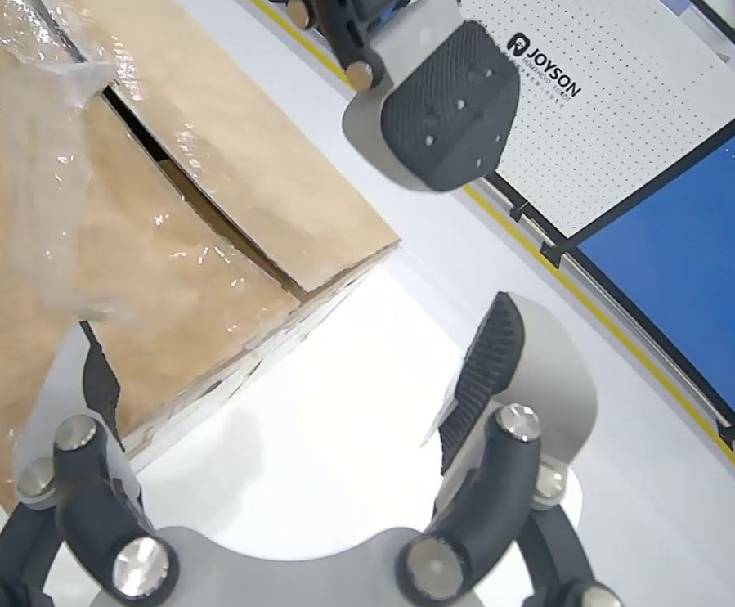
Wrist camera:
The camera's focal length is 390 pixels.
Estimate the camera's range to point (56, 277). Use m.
0.133 m, roughly.

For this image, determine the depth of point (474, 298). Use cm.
Looks like 171.6 cm.

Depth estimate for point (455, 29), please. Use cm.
Close to 11.9 cm.

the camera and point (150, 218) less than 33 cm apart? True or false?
True.

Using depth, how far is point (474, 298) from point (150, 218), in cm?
They're about 163.9 cm apart.

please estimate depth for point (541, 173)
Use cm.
The camera is 220.9 cm from point (541, 173).

